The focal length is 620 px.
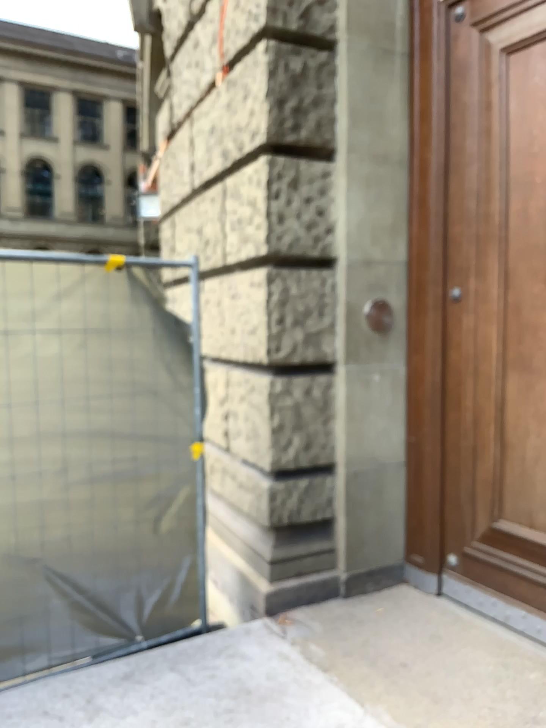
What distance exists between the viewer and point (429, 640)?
261 cm

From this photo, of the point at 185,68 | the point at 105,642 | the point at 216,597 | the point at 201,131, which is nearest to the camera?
the point at 105,642

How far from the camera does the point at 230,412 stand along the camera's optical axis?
319 cm

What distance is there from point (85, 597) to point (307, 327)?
1.67m

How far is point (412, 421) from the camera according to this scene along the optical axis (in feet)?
10.3

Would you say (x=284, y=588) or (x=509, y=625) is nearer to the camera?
(x=509, y=625)

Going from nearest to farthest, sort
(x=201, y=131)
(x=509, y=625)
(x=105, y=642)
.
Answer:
(x=509, y=625)
(x=105, y=642)
(x=201, y=131)

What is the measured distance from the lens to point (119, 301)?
2816 mm

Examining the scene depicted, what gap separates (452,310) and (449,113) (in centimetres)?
91

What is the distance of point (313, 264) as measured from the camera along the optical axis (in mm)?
2955

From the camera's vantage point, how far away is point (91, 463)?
9.72ft

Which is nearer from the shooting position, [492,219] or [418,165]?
[492,219]

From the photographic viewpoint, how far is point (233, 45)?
10.0 ft

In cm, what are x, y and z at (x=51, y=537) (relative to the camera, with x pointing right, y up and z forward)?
(-107, -84, 295)

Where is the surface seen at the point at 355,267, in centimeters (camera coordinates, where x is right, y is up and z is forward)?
(40, 46, 302)

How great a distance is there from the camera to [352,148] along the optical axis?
2.98 m

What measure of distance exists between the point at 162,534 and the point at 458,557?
1.45 meters

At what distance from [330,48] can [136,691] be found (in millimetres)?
2901

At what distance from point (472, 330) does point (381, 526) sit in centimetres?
110

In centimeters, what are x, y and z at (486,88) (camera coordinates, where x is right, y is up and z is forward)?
(93, 120, 271)

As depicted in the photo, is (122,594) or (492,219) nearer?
(492,219)

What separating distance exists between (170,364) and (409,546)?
1.52m

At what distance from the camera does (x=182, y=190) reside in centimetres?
405
